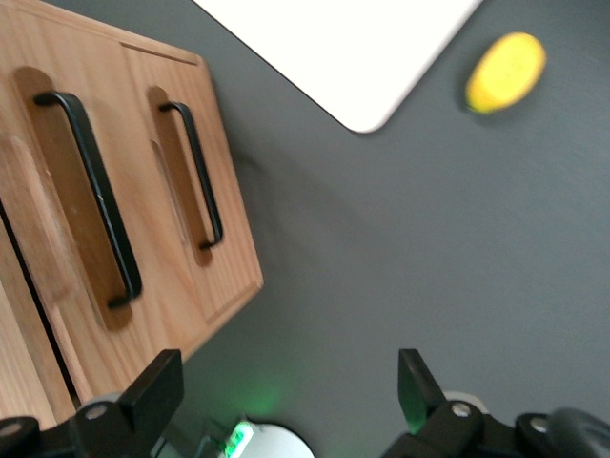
| farther one between the surface at <415, 74> and the surface at <264, 232> | the surface at <264, 232> |
| estimated depth of the surface at <258, 436> | 62.3 cm |
| the surface at <420, 328> camera depth | 51.2 cm |
| the surface at <274, 272> depth from viewpoint | 56.3 cm |
| farther from lens, the surface at <440, 370> or the surface at <335, 427> | the surface at <335, 427> |
| dist the surface at <420, 328> to the surface at <335, 427> | 23.8 cm |
